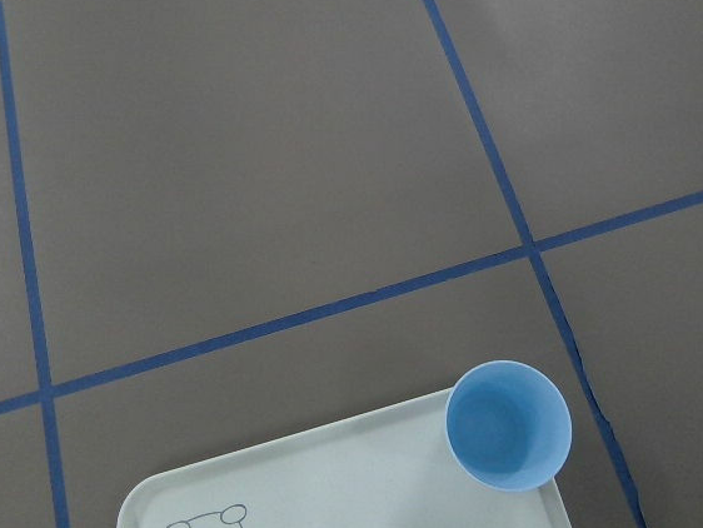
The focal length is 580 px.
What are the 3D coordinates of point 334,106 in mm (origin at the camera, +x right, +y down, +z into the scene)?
(-15, -140, 522)

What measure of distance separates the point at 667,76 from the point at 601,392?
0.950 feet

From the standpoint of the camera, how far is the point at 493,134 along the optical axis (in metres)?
0.505

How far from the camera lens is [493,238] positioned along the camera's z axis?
0.476 metres

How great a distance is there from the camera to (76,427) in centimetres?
44.8

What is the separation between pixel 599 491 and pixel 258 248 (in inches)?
12.59

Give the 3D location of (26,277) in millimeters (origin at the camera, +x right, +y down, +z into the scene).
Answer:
(-270, 11, 490)

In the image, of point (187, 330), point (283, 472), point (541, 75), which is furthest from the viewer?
point (541, 75)

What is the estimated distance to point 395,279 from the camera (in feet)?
1.541

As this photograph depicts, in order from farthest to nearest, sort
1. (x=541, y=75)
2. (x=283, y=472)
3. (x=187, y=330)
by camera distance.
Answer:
(x=541, y=75), (x=187, y=330), (x=283, y=472)

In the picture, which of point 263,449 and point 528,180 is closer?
point 263,449

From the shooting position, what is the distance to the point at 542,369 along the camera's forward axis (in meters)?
0.440

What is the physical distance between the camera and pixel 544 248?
47.0 cm

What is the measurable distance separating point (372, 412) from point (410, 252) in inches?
5.21

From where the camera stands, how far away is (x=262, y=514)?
0.419 meters

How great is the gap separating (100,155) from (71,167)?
1.05 inches

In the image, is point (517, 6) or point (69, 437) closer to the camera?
point (69, 437)

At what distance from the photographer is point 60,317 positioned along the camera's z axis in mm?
477

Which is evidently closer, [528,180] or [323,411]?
[323,411]

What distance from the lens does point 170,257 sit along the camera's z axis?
1.599ft

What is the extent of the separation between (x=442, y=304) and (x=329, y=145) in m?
0.171

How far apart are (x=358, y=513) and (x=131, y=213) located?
30.6 cm

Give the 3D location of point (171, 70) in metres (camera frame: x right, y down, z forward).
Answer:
(-0.165, -0.178, 0.544)
